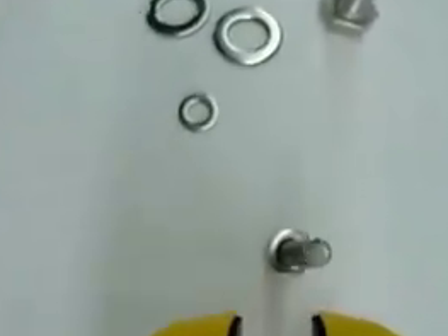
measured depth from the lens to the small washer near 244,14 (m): 0.184
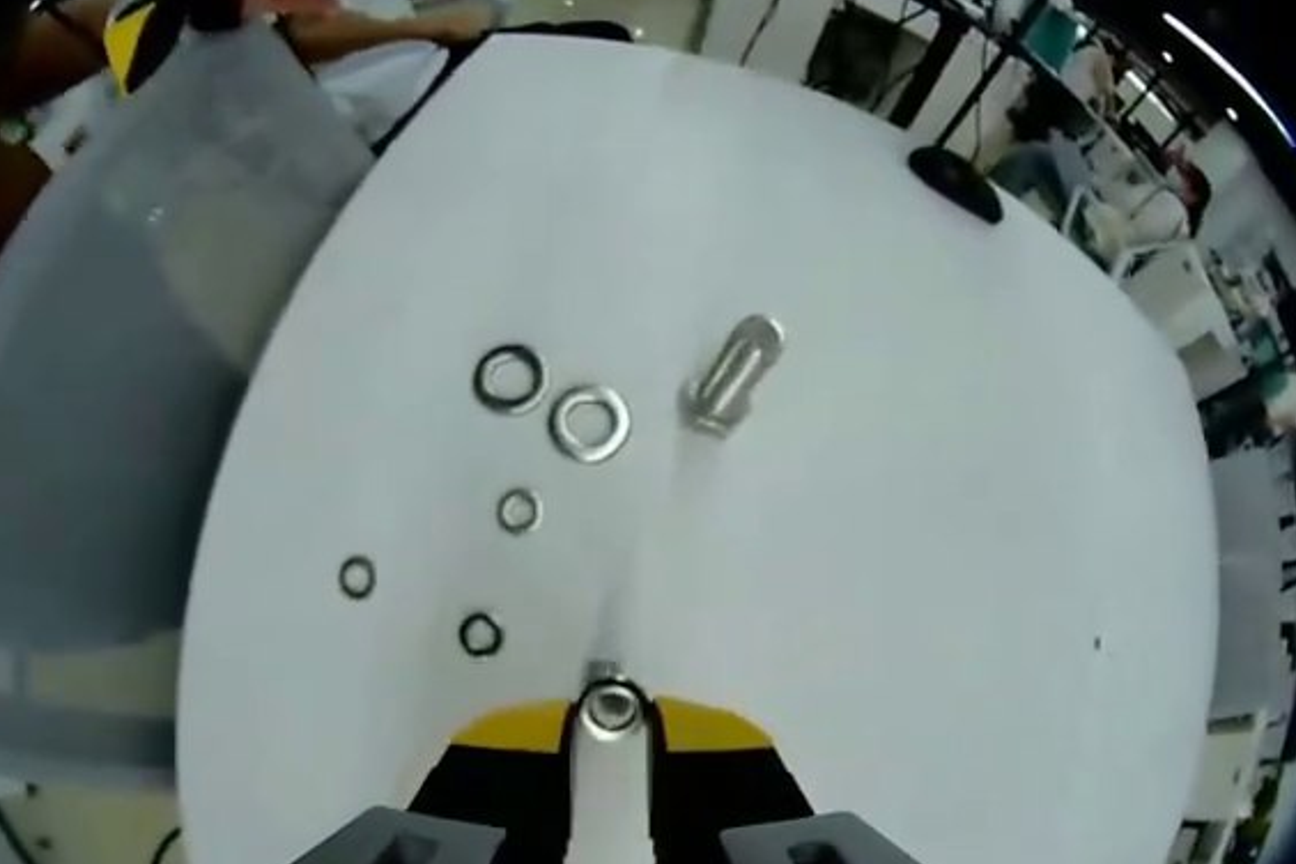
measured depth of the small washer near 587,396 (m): 0.217
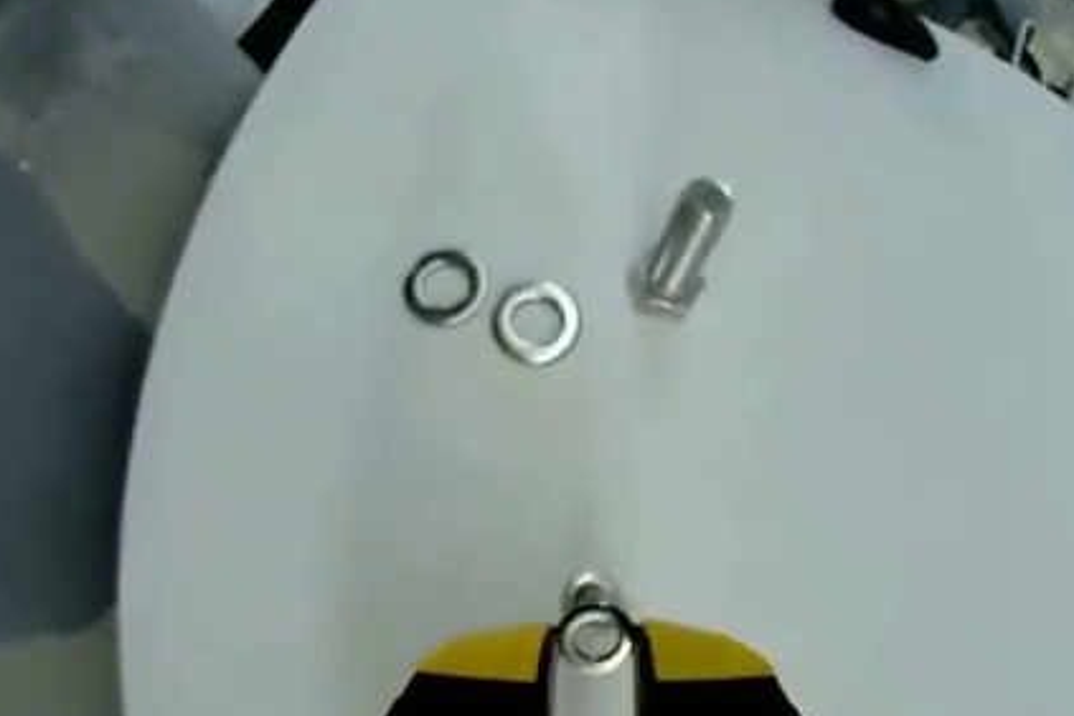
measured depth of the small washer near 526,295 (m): 0.221
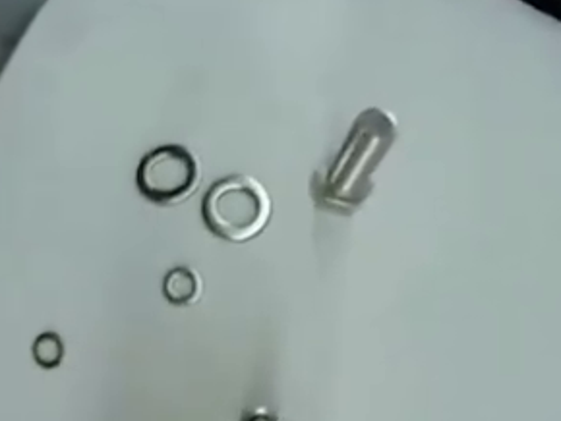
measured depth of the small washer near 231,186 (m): 0.215
